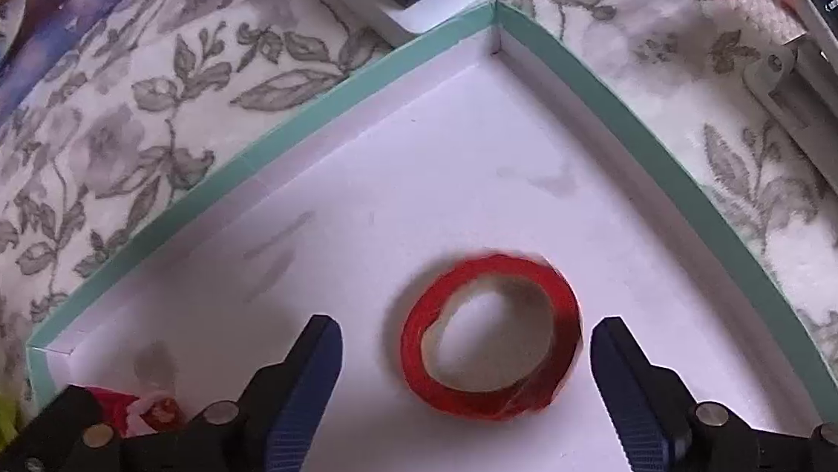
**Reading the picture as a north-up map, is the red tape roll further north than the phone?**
no

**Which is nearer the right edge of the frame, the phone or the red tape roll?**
the phone

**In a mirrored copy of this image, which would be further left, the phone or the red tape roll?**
the phone

